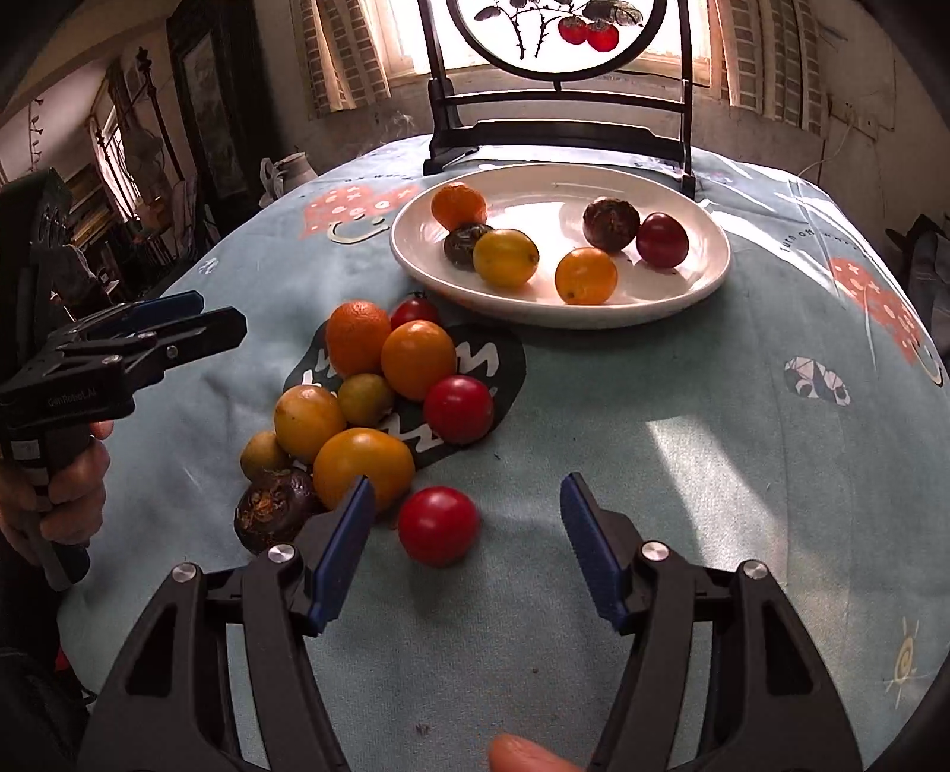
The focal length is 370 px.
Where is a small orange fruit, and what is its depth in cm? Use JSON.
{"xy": [417, 350], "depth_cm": 16.8}
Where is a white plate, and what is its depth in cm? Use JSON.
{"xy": [539, 199], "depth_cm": 31.7}
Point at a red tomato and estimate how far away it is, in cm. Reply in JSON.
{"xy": [440, 521], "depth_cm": 12.1}
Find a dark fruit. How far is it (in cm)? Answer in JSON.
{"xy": [611, 221], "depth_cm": 21.6}
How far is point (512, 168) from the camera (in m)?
0.32
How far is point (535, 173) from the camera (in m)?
0.32
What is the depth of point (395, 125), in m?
0.94
